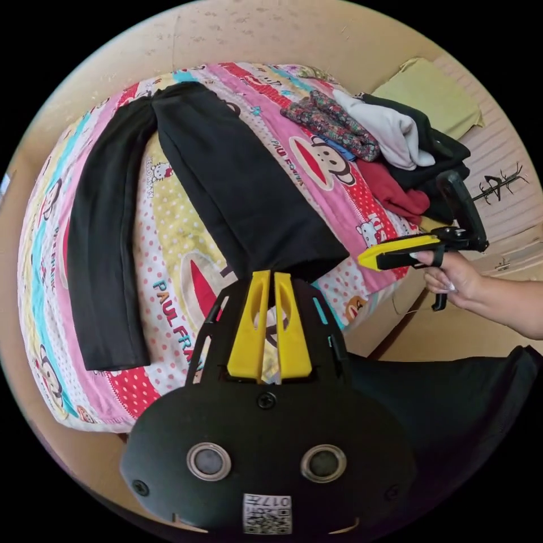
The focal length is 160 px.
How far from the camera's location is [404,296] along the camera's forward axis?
4.271ft

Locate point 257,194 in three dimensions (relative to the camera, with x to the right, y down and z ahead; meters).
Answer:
(-0.034, -0.164, 0.298)

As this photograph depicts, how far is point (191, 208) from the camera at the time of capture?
27.0 centimetres

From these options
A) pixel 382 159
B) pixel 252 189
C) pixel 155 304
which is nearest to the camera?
pixel 155 304

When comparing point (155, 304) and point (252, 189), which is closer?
point (155, 304)

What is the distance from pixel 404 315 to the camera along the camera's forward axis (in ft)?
4.160

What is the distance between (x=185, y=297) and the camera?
237 millimetres

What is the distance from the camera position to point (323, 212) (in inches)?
13.80

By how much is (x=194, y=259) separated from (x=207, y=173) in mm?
190

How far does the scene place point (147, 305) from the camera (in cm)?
21.7

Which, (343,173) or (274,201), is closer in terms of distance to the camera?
(274,201)

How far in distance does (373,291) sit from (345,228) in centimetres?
16.1

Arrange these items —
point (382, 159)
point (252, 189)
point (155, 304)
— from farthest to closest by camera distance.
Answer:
point (382, 159) > point (252, 189) > point (155, 304)

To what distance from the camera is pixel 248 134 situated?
32.5 centimetres

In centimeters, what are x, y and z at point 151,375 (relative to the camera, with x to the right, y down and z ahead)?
(-21.1, 17.1, 19.0)

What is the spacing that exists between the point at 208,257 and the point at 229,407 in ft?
0.826

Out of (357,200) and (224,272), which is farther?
(357,200)

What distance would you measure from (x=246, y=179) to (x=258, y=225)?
11.8cm

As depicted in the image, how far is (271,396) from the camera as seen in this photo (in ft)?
0.160

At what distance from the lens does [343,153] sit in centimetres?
42.2

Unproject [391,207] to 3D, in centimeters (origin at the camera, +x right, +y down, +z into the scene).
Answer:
(36.9, -21.3, 39.8)

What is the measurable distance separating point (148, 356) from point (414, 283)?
7.058 ft

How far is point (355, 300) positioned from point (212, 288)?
272 millimetres
